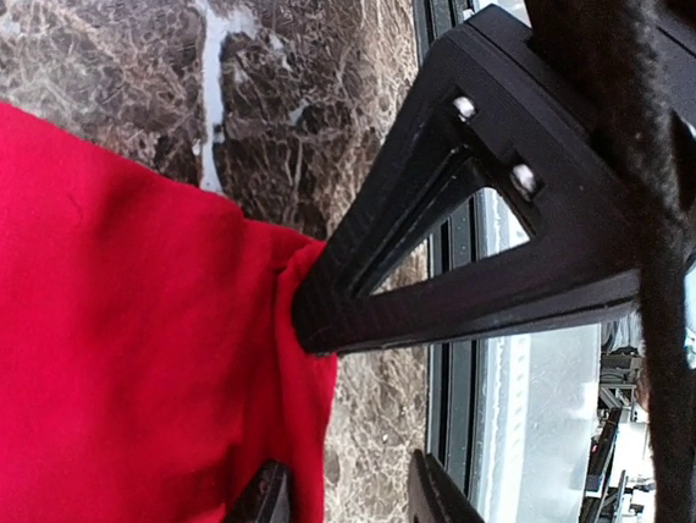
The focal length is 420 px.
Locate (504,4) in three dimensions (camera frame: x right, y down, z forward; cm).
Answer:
(13.4, -21.6, 29.1)

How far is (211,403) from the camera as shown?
82 millimetres

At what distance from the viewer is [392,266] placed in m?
0.10

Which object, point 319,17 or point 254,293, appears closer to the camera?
point 254,293

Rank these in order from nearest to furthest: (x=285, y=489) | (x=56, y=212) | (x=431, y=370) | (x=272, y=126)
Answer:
(x=56, y=212) < (x=285, y=489) < (x=272, y=126) < (x=431, y=370)

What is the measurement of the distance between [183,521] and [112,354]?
3.9 centimetres

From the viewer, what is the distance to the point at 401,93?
156 mm

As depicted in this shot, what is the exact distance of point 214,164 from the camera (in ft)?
0.30

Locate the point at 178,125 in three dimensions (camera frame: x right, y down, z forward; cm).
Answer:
(-3.8, -3.0, 8.6)

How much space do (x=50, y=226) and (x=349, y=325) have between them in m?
0.06

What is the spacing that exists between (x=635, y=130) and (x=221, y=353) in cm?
8.6

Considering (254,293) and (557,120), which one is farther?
(254,293)

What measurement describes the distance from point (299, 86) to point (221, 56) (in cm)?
2.7

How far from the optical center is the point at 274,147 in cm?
10.7

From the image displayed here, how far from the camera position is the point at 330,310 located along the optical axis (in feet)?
0.31

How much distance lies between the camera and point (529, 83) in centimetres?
6.8

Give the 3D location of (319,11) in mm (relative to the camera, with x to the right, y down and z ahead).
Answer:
(-9, -83, 122)

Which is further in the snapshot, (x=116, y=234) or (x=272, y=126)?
(x=272, y=126)

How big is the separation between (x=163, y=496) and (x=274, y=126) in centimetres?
9.3

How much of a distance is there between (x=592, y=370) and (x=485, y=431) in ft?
1.28

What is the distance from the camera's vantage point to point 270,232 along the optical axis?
100mm

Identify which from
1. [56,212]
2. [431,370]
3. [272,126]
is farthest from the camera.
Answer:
[431,370]

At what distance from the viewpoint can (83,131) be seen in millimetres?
69
